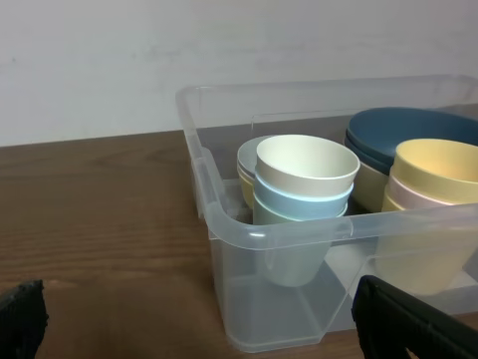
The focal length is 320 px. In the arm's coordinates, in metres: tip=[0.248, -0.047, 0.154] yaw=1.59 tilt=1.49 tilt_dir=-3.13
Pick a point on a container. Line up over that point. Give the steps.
Container: pixel (278, 317)
Where the gripper would land: below the image
Offset right in the image ≈ 0.063 m
Offset up in the image ≈ 0.084 m
Image right, in the arm's axes = (cos(yaw), sin(yaw)) = (cos(1.59), sin(1.59)) = (-0.019, 1.000)
Image up, in the arm's axes = (-sin(yaw), cos(yaw)) = (-1.000, -0.019)
Move = offset right × image right + offset up × image up = 0.063 × (-0.019, 1.000) + 0.084 × (-1.000, -0.019) = (-0.085, 0.061) m
Target = tip + move = (0.248, -0.047) + (-0.085, 0.061) = (0.163, 0.014) m
Length of the move = √((-0.085)² + 0.061²) = 0.105 m
Lined up before the move (within 0.02 m)? 0.105 ≥ 0.02, so no
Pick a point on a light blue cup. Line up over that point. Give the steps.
Light blue cup: pixel (298, 207)
Where the gripper would land: below the image
Offset right in the image ≈ 0.076 m
Offset up in the image ≈ 0.126 m
Image right, in the arm's axes = (cos(yaw), sin(yaw)) = (cos(1.59), sin(1.59)) = (-0.019, 1.000)
Image up, in the arm's axes = (-sin(yaw), cos(yaw)) = (-1.000, -0.019)
Move = offset right × image right + offset up × image up = 0.076 × (-0.019, 1.000) + 0.126 × (-1.000, -0.019) = (-0.127, 0.074) m
Target = tip + move = (0.248, -0.047) + (-0.127, 0.074) = (0.121, 0.027) m
Length of the move = √((-0.127)² + 0.074²) = 0.147 m
Lined up before the move (within 0.02 m)? 0.147 ≥ 0.02, so no
